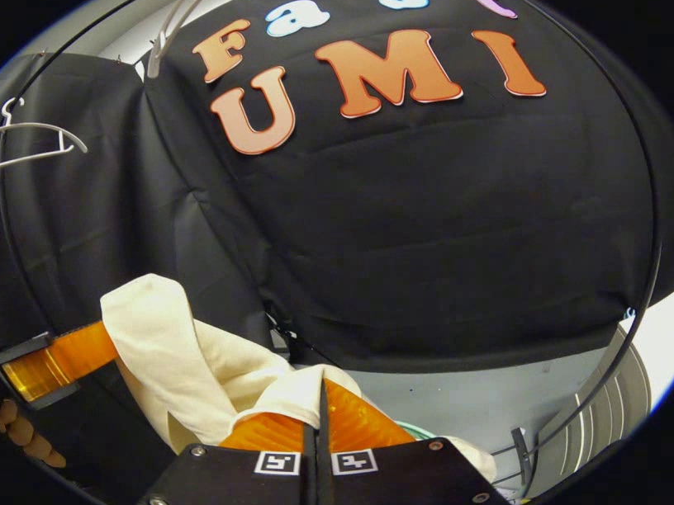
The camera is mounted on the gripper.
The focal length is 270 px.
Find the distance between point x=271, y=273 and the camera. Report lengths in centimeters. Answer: about 115.7 centimeters
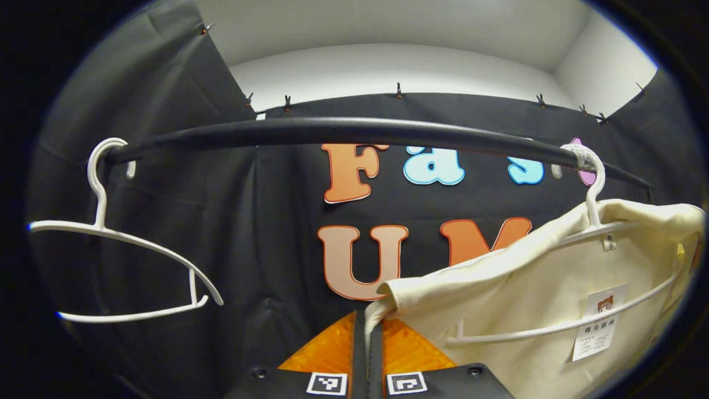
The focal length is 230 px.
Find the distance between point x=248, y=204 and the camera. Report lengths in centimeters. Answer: about 84.9 centimeters
